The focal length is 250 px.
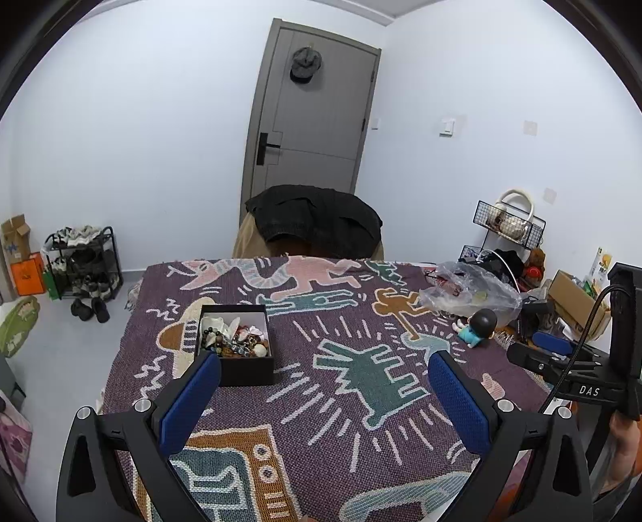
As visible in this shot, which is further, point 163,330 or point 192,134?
point 192,134

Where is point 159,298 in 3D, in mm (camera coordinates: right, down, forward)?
(-325, 70, 421)

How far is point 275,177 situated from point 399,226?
0.924 meters

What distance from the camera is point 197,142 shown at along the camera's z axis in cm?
138.0

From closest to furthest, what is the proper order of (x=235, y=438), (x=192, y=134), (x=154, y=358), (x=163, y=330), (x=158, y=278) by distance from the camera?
1. (x=235, y=438)
2. (x=154, y=358)
3. (x=163, y=330)
4. (x=158, y=278)
5. (x=192, y=134)

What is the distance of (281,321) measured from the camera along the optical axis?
44.2 cm

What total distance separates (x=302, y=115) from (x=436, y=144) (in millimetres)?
945

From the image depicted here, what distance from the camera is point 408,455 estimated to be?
0.227 metres

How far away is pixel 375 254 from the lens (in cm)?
87.1

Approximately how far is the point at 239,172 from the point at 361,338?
1.527m

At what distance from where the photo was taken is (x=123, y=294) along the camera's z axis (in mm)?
1408

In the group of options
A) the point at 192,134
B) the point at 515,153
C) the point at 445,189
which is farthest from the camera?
the point at 192,134

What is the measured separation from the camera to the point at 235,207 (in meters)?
1.691

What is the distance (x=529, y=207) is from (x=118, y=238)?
94.67 inches

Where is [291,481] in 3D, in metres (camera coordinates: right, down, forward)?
(-0.032, 0.234, 0.186)

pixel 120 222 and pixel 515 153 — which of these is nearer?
pixel 515 153

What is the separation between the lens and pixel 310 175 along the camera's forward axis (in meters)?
1.791

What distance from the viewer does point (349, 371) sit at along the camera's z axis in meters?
0.356

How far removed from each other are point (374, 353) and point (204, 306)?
29.2cm

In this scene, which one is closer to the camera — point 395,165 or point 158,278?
point 158,278

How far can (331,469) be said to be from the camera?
207mm

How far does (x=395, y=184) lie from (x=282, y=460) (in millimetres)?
1556

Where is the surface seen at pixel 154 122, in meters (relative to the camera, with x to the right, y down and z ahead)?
(-1.098, -0.943, 1.180)
